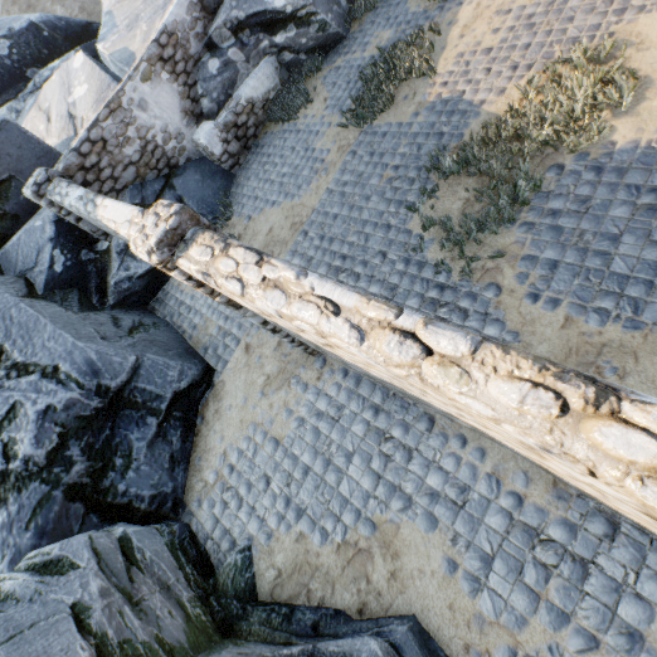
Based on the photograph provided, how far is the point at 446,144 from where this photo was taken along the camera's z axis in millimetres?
6638

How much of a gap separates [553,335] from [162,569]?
5.70 metres

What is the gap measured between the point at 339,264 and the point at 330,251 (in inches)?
16.7

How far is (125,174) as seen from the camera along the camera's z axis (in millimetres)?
9238

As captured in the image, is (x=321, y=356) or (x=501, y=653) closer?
(x=501, y=653)

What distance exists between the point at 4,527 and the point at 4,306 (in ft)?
11.2

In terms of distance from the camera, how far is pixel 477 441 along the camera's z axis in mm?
4860

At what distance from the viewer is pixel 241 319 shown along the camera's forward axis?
316 inches

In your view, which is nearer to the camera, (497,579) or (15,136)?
(497,579)

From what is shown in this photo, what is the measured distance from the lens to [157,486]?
686 cm

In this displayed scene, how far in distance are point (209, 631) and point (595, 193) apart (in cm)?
721

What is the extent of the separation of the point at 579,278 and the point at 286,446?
4.66 m

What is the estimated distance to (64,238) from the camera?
933cm

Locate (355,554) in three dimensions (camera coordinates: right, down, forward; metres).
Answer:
(0.33, 2.75, 5.16)

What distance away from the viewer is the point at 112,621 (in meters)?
4.26

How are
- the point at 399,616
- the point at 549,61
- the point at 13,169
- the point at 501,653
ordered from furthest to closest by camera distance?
the point at 13,169
the point at 549,61
the point at 399,616
the point at 501,653

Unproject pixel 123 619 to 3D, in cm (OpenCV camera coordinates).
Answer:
(-207, 293, 432)

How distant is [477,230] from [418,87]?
4.02 meters

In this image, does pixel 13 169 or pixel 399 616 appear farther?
pixel 13 169

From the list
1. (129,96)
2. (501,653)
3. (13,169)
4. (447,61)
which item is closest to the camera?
(501,653)

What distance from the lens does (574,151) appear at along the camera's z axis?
5.48m

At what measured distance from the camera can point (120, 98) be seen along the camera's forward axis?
8.73m

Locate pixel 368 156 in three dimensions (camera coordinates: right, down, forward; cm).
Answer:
(80, -346, 784)
